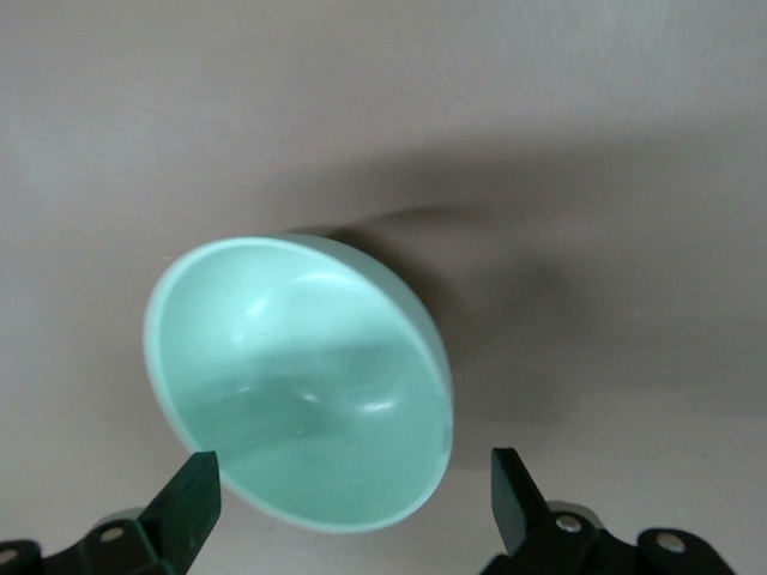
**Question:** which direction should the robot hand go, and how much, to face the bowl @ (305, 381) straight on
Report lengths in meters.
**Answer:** left: 0.030 meters and up: 0.004 meters

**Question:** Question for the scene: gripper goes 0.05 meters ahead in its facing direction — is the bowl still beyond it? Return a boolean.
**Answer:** true

